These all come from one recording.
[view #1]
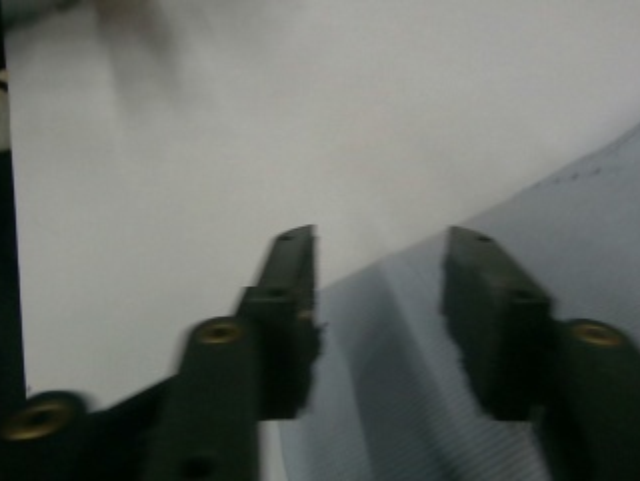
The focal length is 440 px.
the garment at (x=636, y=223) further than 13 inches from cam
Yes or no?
No.

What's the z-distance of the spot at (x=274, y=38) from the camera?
Around 10.2 inches.

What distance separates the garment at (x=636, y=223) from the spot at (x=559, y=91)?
Around 3.2 inches.

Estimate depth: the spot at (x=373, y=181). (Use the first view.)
Around 7.6 inches.

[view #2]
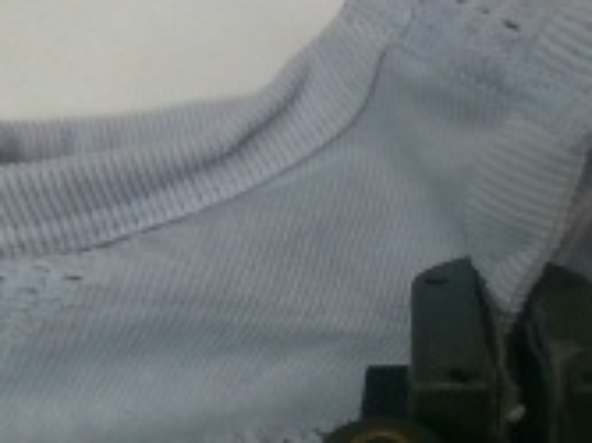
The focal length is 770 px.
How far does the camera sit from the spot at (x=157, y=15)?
Around 6.6 inches.

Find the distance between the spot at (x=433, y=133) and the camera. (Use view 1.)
Around 7.8 inches.

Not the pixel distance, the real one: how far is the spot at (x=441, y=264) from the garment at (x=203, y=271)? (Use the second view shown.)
Around 1.4 inches.

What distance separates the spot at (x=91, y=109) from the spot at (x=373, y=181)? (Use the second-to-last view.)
Around 7.0 inches.

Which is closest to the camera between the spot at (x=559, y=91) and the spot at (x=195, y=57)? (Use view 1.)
The spot at (x=559, y=91).

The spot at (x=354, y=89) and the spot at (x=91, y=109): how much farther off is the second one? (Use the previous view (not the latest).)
Around 1.4 inches.

